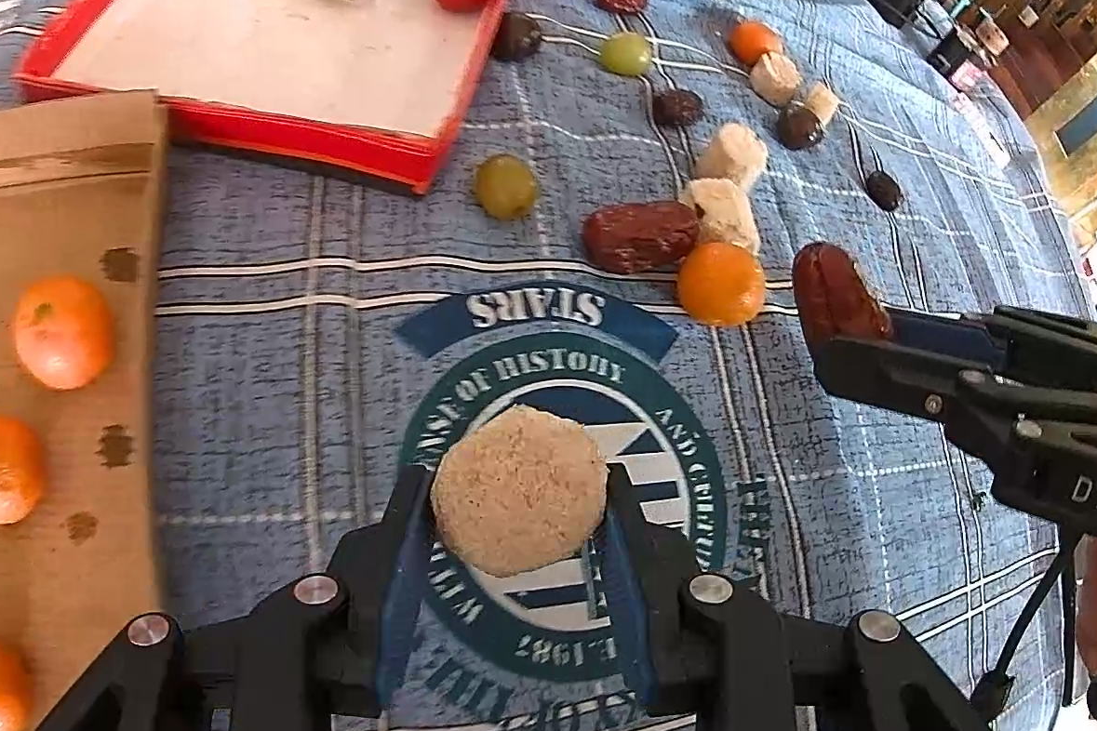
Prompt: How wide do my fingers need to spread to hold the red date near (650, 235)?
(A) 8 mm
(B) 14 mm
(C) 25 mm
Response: (C) 25 mm

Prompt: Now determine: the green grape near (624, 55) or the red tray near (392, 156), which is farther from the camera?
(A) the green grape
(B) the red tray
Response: (A) the green grape

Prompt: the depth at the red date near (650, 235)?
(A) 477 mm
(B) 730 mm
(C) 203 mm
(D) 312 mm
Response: (C) 203 mm

